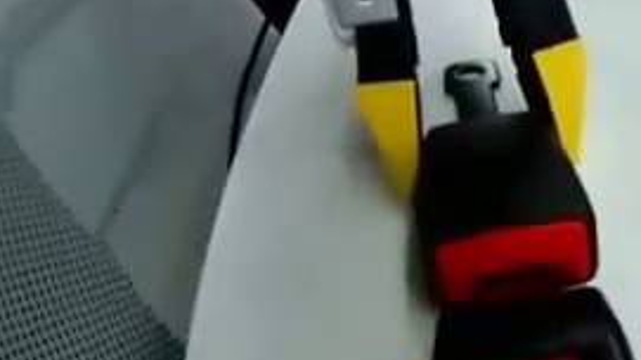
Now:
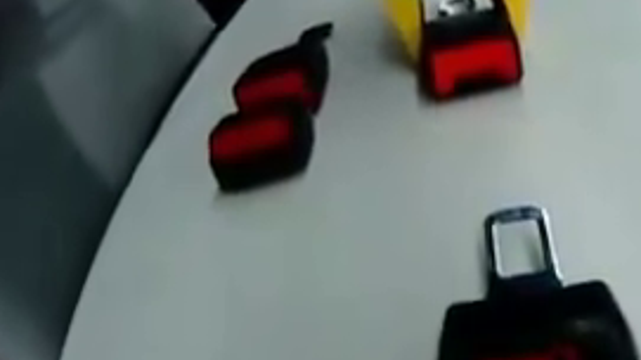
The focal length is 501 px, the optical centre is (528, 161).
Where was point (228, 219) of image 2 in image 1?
out of view
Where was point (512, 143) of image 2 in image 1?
out of view
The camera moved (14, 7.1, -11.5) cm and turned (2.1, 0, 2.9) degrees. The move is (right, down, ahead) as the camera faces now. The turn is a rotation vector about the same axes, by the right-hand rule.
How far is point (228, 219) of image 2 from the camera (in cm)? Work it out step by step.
In image 1: out of view, so can't triangulate
Estimated depth ≈ 20.5 cm
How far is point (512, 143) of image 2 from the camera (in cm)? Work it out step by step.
In image 1: out of view, so can't triangulate
Estimated depth ≈ 22.6 cm
